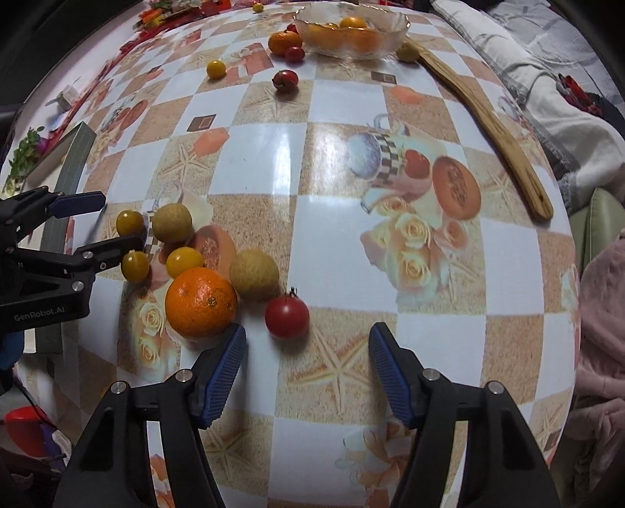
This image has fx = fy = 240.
The segment joining the point at (193, 347) and the red tomato at pixel (286, 316) has a length of 2.7 inches.
The vector from the point at (152, 122) to the point at (484, 166) has a length of 12.6 inches.
The distance from the camera to the red tomato at pixel (286, 316) is 4.4 inches.
